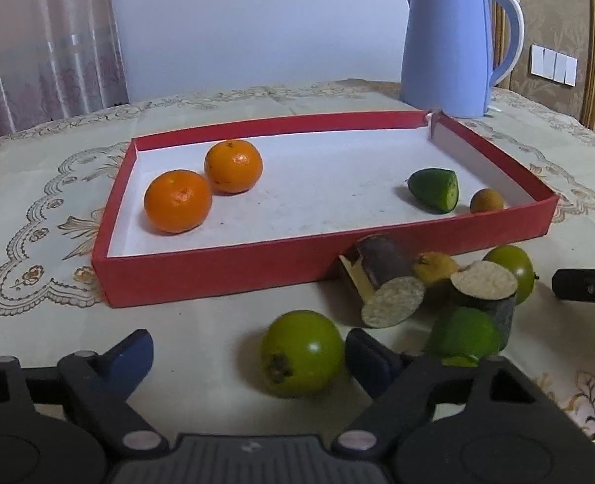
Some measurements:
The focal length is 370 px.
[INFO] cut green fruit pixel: (x=434, y=190)
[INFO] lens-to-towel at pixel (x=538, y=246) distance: not visible
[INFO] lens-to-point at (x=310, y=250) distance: 18 cm
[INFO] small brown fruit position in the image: (x=486, y=201)
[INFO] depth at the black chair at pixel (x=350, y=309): black chair not visible
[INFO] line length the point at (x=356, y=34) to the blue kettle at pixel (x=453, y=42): 65 cm
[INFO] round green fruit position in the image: (x=303, y=360)
